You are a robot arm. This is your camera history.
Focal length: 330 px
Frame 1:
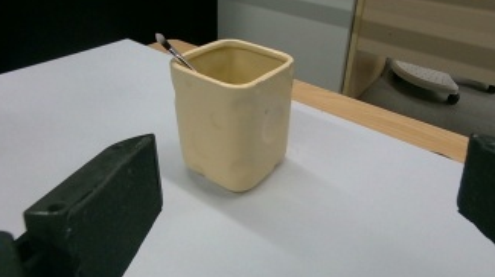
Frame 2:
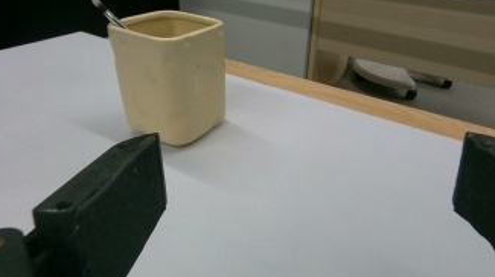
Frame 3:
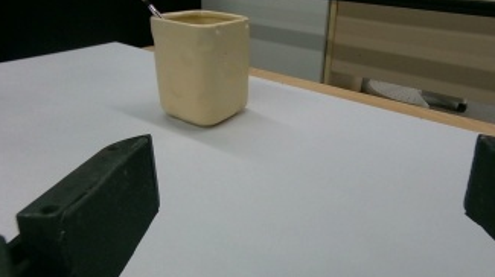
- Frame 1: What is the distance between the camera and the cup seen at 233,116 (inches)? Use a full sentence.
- The picture puts the cup seen at 233,116 at a depth of 10 in.
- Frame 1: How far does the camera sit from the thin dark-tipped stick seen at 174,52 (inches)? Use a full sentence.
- From where the picture was taken, the thin dark-tipped stick seen at 174,52 is about 10 in away.
